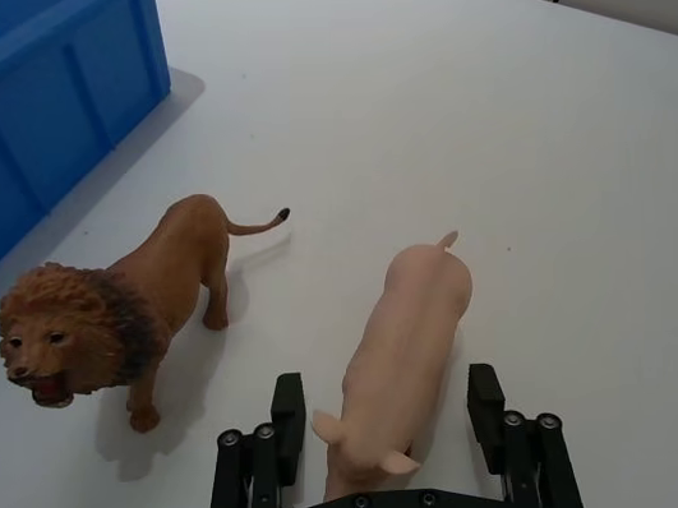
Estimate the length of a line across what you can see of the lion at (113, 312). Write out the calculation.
Real size: about 7.8 cm
Endpoints: (47, 406), (198, 194)
Size in the image = sqrt((198 - 47)^2 + (406 - 194)^2) = 260 px
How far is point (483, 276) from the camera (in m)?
0.223
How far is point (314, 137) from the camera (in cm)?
27.2
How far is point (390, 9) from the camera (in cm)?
37.4
